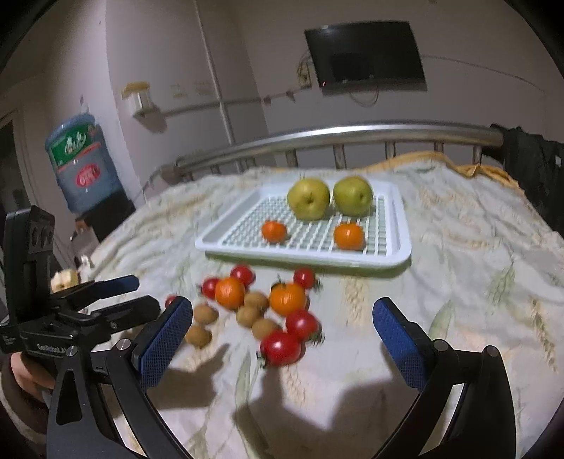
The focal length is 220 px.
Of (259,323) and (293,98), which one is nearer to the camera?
(259,323)

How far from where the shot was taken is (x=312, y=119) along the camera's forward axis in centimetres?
143.8

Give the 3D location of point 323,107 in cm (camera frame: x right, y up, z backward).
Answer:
(31.2, 93.1, -135.4)

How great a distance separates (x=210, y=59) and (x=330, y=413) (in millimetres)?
1496

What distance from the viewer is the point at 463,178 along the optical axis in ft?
1.062

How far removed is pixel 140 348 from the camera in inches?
2.46

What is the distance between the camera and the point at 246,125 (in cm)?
132.4

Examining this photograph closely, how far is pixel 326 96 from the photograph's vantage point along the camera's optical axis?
4.252ft

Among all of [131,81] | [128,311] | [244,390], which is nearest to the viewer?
[128,311]

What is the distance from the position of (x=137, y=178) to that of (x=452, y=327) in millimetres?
940

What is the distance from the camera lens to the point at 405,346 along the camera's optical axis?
0.232 ft

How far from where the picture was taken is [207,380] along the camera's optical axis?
166 millimetres

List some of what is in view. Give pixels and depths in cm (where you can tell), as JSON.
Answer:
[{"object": "water bottle", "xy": [79, 166]}, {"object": "white slotted tray", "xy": [402, 226], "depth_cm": 25.5}]

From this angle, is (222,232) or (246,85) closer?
(222,232)

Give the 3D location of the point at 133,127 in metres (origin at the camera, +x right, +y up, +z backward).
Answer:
(-0.564, 0.419, -0.620)

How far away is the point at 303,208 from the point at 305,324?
198mm

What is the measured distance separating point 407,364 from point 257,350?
154 mm

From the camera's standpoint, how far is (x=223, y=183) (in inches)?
23.73
